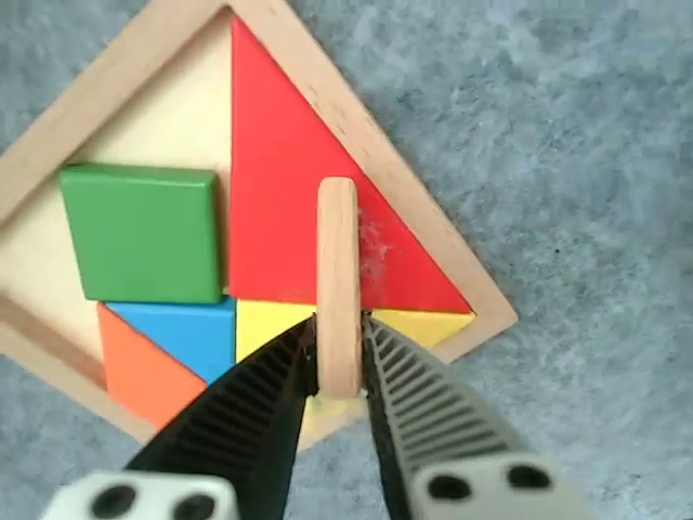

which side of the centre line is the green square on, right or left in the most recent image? Left
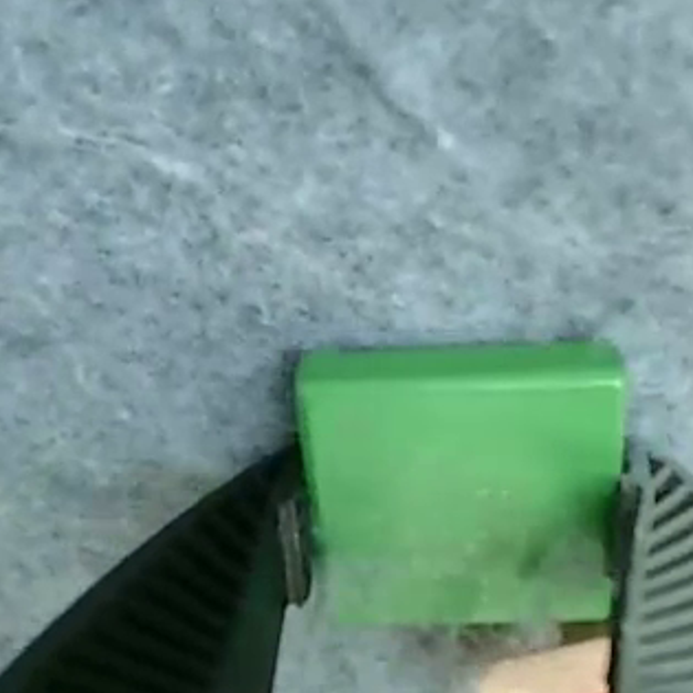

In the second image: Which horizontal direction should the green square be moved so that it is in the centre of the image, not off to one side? Left
